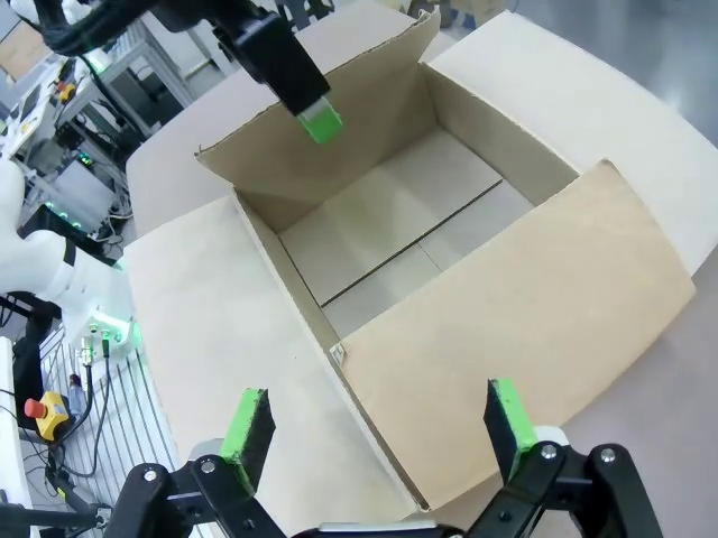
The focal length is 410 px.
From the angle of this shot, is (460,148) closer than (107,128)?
Yes

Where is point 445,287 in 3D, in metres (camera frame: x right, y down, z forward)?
(0.053, 0.005, 0.244)

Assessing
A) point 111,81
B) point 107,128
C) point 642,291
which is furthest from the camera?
point 107,128

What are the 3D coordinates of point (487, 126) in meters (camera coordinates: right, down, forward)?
(0.128, -0.154, 0.376)

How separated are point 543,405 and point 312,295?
266 mm

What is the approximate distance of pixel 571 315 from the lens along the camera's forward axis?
228 millimetres

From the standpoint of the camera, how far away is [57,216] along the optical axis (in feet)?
5.268

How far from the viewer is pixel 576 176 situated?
29.7 centimetres

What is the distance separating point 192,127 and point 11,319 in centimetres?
221.8

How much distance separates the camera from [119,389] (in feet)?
2.089

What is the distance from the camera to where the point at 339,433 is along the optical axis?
0.261 m

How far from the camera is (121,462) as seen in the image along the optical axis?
572 millimetres

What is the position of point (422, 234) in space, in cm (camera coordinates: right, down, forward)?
(6.5, -4.6, 41.7)

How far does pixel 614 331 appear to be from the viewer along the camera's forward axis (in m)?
0.221

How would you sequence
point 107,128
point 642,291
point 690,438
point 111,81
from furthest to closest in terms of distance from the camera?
point 107,128 > point 111,81 > point 690,438 > point 642,291

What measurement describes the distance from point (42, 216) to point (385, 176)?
6.115 feet

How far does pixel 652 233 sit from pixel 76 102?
6.537 feet

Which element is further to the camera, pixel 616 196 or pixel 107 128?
pixel 107 128

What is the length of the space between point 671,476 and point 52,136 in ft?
8.180

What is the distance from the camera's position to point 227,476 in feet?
0.298

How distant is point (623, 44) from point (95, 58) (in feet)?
8.063

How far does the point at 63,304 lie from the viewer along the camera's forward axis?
1.845 feet
